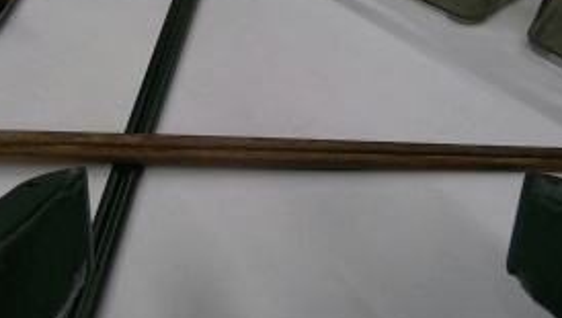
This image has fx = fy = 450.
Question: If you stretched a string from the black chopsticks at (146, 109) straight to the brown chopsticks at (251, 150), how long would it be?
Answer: 5.4 cm

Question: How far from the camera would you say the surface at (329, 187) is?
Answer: 16.2 cm

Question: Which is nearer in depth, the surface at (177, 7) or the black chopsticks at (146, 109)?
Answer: the black chopsticks at (146, 109)

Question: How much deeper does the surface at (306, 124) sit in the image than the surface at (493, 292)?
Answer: 4.7 cm

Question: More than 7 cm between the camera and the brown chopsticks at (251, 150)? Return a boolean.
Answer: true

